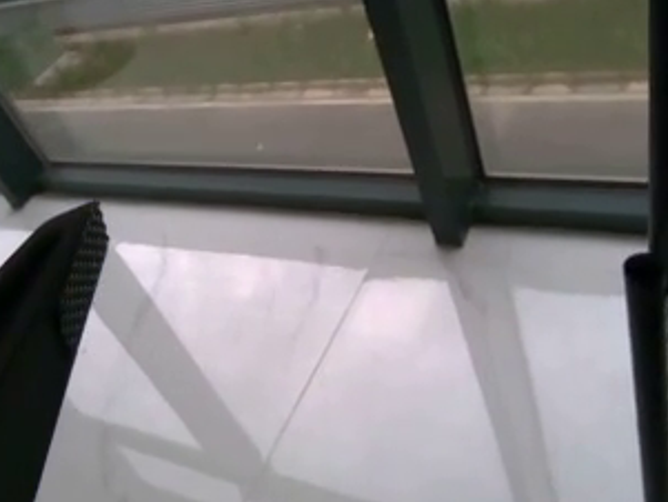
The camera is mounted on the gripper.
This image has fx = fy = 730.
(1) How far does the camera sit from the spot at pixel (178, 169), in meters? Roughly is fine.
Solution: I'd say 1.65 meters.
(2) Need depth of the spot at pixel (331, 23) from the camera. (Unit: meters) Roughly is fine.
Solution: It's 1.23 meters away.
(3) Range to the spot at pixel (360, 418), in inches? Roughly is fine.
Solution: 42 inches.
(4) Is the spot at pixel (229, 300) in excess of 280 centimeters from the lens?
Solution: No.
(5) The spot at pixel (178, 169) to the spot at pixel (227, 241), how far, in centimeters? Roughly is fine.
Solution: roughly 33 centimeters
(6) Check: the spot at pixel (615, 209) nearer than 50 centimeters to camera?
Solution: No.
